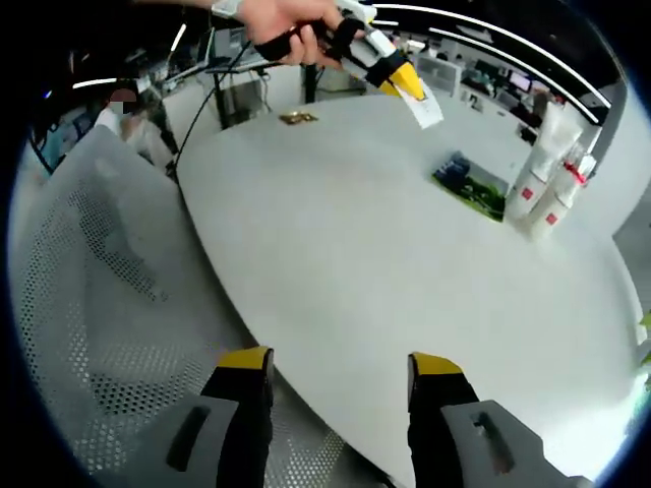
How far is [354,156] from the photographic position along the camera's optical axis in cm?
27.6

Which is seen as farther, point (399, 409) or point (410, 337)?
point (410, 337)

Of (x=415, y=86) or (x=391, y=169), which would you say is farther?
(x=391, y=169)

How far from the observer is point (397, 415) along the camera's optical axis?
0.11 meters

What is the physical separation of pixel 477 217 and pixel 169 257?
0.35 metres

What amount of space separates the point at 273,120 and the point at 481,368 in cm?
48.4

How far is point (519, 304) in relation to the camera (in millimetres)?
161

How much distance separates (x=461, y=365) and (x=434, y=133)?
43.0 centimetres

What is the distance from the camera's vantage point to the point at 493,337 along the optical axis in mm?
143

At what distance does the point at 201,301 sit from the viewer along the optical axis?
0.15 m

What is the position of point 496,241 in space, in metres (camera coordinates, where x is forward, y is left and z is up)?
(0.207, -0.188, 0.016)

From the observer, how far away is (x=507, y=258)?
19.4cm

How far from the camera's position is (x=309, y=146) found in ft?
0.93

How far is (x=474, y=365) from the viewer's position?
13.0 centimetres

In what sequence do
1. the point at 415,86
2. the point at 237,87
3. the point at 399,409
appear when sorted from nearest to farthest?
the point at 399,409, the point at 415,86, the point at 237,87

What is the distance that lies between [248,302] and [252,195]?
12.4 cm

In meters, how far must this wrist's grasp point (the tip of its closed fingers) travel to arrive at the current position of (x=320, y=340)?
0.03

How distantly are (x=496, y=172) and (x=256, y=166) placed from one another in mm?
423

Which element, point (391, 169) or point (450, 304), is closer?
point (450, 304)

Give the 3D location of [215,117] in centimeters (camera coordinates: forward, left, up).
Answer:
(114.3, 90.0, 100.0)

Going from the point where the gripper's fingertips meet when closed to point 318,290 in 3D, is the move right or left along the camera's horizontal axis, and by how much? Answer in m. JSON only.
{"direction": "left", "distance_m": 0.026}

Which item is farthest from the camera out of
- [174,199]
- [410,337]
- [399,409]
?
[174,199]

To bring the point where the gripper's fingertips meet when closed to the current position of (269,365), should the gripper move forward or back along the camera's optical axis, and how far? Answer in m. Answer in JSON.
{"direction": "back", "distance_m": 0.040}

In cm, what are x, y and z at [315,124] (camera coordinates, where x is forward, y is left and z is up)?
(33.7, 4.1, 23.5)

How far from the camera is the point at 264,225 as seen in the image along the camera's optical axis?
0.640ft

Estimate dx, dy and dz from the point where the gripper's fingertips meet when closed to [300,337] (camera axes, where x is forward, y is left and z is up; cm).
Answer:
(1.3, 3.8, -0.2)

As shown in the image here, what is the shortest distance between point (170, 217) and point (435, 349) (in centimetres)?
30.6
